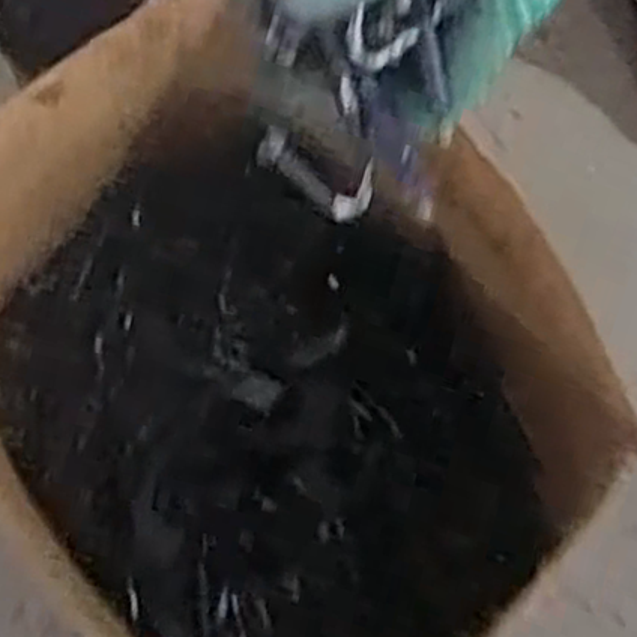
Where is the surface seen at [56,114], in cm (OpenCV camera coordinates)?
(-13.8, -10.7, 59.0)

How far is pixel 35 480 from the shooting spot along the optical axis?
64.0 cm

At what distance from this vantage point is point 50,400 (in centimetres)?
64.9

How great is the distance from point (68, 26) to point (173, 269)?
22.3 cm

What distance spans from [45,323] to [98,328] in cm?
3.5

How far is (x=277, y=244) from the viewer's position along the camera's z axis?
0.655m

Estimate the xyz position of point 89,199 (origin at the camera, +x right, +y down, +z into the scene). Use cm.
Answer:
(-13.8, -7.2, 67.3)

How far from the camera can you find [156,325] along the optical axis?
0.650 metres

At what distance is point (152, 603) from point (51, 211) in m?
0.233

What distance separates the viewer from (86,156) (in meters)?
0.637

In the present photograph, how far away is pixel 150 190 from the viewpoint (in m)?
0.666

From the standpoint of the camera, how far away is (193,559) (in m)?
0.609

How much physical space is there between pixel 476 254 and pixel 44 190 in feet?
0.809

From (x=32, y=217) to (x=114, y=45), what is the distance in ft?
0.387

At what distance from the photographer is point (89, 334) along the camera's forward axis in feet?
2.134

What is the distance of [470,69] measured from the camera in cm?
29.3

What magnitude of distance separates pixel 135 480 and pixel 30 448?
0.069 m

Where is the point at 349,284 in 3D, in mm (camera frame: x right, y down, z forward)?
(18, -19, 645)
